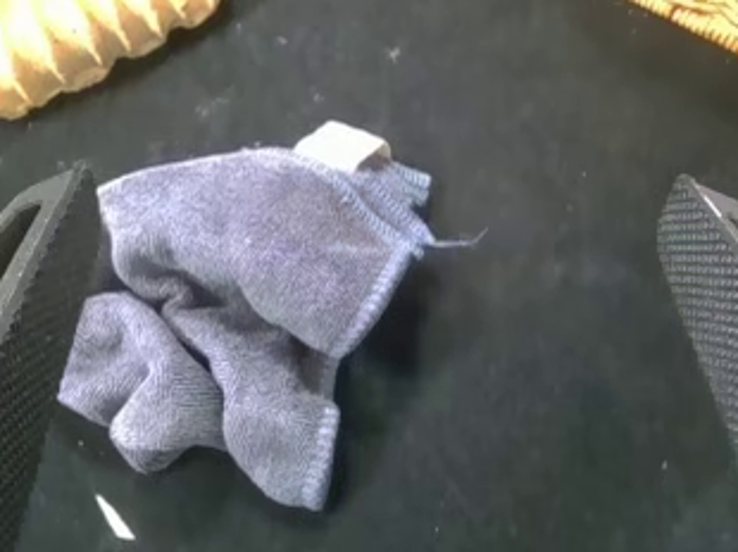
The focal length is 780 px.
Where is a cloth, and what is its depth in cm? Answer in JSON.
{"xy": [232, 312], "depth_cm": 25.3}
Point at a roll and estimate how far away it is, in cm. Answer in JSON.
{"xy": [77, 8], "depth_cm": 33.3}
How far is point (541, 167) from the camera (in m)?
0.28
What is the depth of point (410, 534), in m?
0.24
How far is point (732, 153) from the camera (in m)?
0.27
